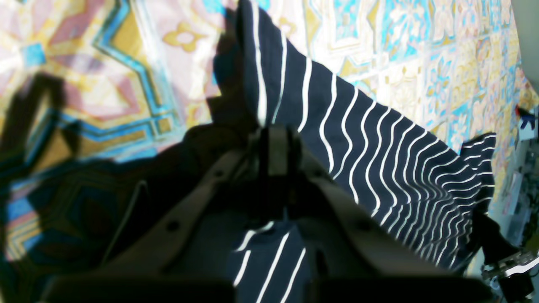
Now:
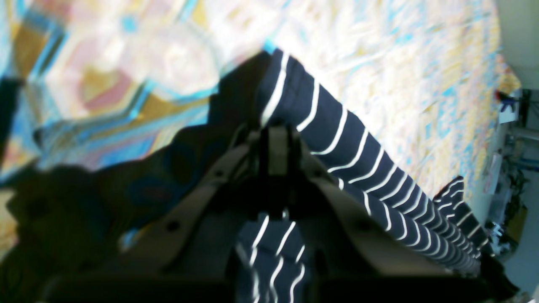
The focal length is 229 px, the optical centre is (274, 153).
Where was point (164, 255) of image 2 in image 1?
on the gripper
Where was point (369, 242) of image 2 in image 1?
on the gripper
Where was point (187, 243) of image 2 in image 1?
on the gripper
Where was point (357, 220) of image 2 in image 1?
on the gripper
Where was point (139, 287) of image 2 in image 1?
on the gripper
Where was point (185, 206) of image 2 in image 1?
on the gripper
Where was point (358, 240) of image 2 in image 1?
on the gripper
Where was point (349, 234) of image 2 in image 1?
on the gripper
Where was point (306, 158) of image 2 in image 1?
on the gripper
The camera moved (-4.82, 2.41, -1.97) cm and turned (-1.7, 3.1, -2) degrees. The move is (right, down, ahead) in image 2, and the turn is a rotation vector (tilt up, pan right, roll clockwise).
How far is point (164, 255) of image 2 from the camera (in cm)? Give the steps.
In image 1: it moves with the camera, so can't triangulate
Depth ≈ 5.6 cm
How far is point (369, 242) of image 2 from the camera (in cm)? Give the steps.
In image 1: it moves with the camera, so can't triangulate
Depth ≈ 6.0 cm
